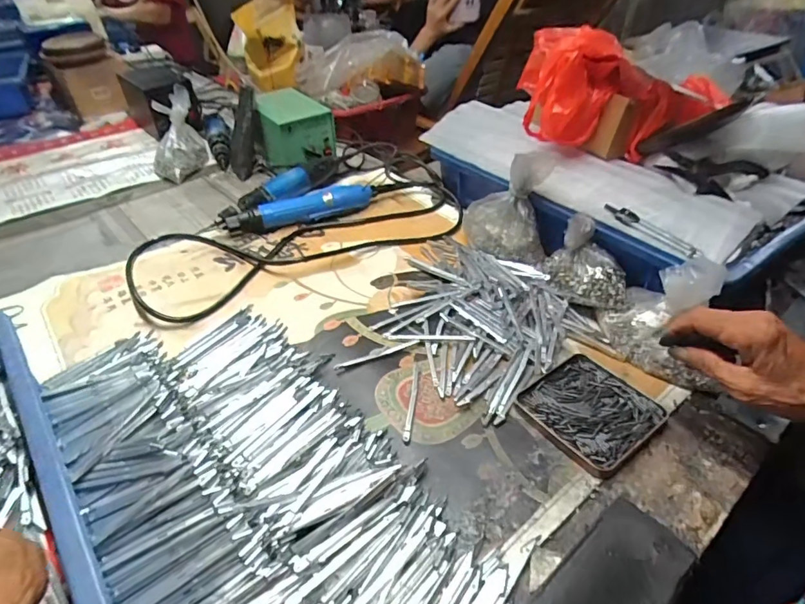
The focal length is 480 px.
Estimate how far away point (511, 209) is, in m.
0.53
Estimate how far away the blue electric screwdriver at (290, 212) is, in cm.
67.4
